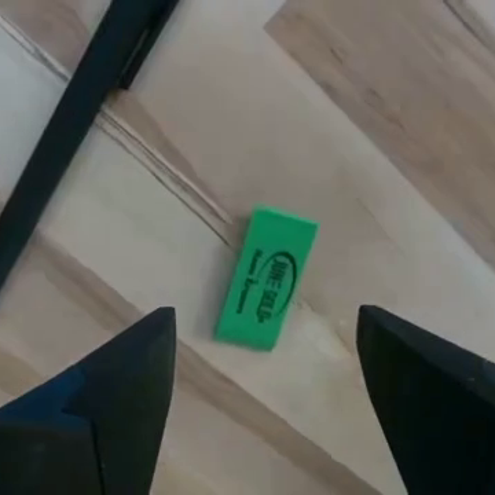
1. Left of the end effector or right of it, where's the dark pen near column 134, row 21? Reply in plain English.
The lateral correction needed for the dark pen near column 134, row 21 is to the left.
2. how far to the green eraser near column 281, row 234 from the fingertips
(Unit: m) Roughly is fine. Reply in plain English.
The gap from the gripper tips to the green eraser near column 281, row 234 is around 0.03 meters.
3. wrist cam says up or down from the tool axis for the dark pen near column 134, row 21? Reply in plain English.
As shown by the wrist cam, the gripper reaches the dark pen near column 134, row 21 in aim by moving up.
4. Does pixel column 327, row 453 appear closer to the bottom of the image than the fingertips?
Yes.
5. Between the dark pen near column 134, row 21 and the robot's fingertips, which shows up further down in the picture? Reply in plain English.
The robot's fingertips are further down in the picture.
